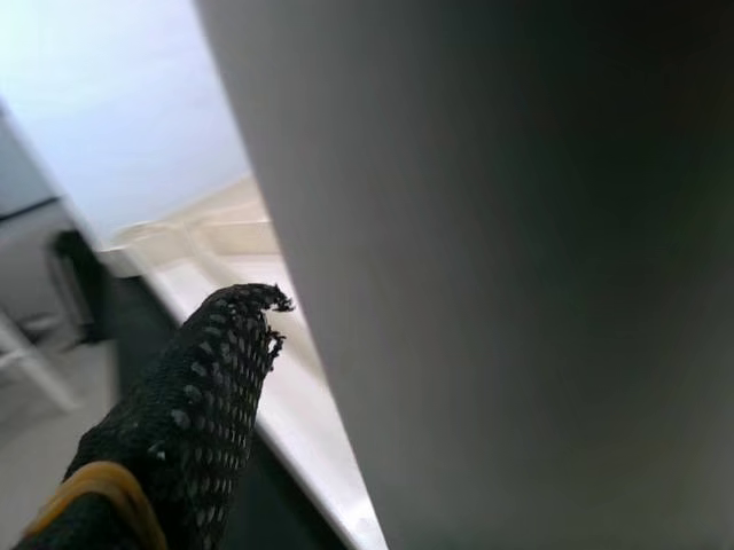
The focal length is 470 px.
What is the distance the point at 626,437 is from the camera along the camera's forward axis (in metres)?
0.058

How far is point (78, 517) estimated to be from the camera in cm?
5.1

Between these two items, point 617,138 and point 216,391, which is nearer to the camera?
point 617,138

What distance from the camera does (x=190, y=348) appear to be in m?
0.069

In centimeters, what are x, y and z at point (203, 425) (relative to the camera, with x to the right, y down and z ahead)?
(-2.1, 2.0, 6.2)

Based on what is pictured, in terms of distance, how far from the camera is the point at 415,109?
0.267ft

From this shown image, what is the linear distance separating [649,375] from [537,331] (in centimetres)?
1.3

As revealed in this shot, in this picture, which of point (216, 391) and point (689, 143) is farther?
point (216, 391)

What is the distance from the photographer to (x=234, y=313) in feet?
0.265

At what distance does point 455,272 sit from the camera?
0.202ft

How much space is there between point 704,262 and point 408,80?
0.055 meters

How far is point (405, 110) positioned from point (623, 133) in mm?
45

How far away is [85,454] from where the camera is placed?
57 mm

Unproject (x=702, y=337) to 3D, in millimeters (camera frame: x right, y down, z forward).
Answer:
(38, 7, 50)

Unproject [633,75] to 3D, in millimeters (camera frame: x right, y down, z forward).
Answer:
(26, -19, 43)

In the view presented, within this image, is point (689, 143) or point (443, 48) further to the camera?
point (443, 48)

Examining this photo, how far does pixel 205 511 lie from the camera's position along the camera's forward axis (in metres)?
0.060

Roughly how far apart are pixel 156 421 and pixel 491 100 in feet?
0.182

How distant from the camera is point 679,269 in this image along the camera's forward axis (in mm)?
48
